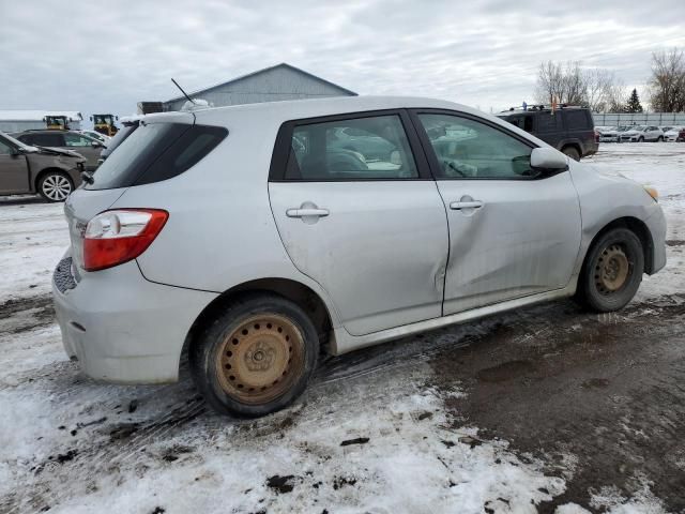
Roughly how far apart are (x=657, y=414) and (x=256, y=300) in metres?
2.14

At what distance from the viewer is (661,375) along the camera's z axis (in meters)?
3.04

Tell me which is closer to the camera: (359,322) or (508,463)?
(508,463)

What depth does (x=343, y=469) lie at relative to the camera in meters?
2.28

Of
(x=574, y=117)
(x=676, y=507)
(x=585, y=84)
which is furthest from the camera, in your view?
(x=585, y=84)

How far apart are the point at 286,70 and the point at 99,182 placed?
32.4 m

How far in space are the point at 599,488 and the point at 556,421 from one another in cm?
51

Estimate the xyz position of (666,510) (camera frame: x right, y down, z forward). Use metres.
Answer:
(1.26, 0.98, 1.99)

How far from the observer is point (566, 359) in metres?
3.30

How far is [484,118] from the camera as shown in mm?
3375

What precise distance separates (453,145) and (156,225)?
190cm

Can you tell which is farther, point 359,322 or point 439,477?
point 359,322

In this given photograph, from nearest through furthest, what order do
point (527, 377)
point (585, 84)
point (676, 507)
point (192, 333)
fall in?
point (676, 507), point (192, 333), point (527, 377), point (585, 84)

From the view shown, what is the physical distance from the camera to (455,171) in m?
3.13

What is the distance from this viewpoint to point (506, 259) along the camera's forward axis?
3.23 metres

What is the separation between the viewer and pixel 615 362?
3.23 meters

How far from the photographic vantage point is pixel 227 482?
222 centimetres

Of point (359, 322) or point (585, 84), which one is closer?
point (359, 322)

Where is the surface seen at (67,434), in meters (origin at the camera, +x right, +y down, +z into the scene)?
(-1.40, 0.90, 2.62)

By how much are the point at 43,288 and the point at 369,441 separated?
4.12 metres

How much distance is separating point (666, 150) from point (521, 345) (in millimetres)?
27960

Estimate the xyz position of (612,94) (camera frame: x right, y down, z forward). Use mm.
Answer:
(40473, -24284, 76688)

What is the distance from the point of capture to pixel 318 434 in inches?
101
